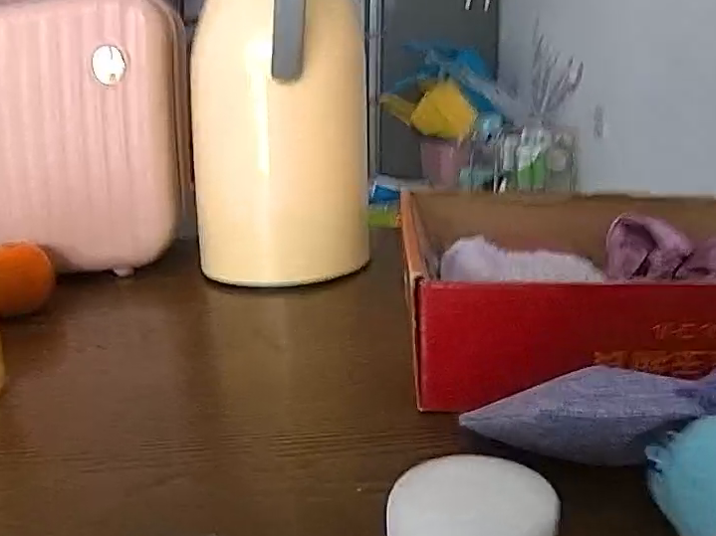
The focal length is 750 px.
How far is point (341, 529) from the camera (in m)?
0.29
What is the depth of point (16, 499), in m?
0.29
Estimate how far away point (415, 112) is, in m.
2.80
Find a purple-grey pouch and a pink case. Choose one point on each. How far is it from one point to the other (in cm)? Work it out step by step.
Purple-grey pouch: at (586, 409), depth ≈ 29.1 cm
Pink case: at (13, 130), depth ≈ 48.5 cm
Offset across the image ≈ 44.8 cm
Depth offset = 48.5 - 29.1 = 19.4 cm
Distance = sqrt(offset across the image^2 + depth offset^2) = sqrt(44.8^2 + 19.4^2) = 48.8 cm
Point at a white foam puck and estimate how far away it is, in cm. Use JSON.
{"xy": [473, 533], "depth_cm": 24.0}
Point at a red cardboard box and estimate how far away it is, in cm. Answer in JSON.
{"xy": [675, 334], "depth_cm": 37.0}
